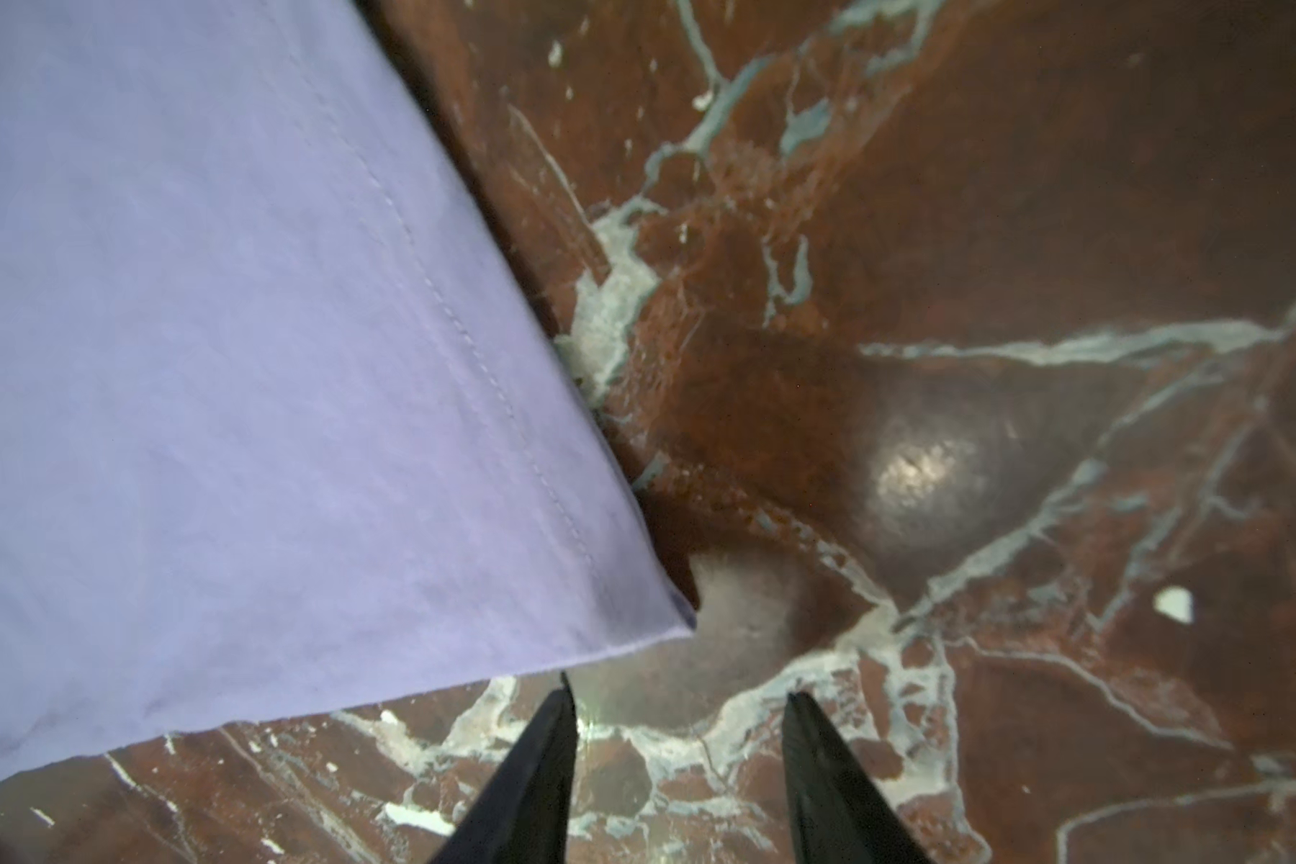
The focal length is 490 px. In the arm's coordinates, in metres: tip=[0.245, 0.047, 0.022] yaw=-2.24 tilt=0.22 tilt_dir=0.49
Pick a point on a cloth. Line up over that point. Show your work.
Cloth: pixel (319, 511)
Spot straight below the gripper: (684, 641)
Gap right in the picture ~ -0.087 m
Gap up in the picture ~ 0.023 m
Picture right, in the arm's axes = (cos(yaw), sin(yaw)) = (cos(-2.24), sin(-2.24)) = (-0.620, -0.784)
Picture up, in the arm's axes = (-sin(yaw), cos(yaw)) = (0.784, -0.620)
Move = gap right * picture right + gap up * picture up = -0.087 * (-0.620, -0.784) + 0.023 * (0.784, -0.620) = (0.072, 0.054) m
Goal = tip + move = (0.245, 0.047) + (0.072, 0.054) = (0.317, 0.101) m
Length of the move = sqrt(0.072**2 + 0.054**2) = 0.090 m
Lined up before the move (within 0.02 m)? 0.090 >= 0.02, so no
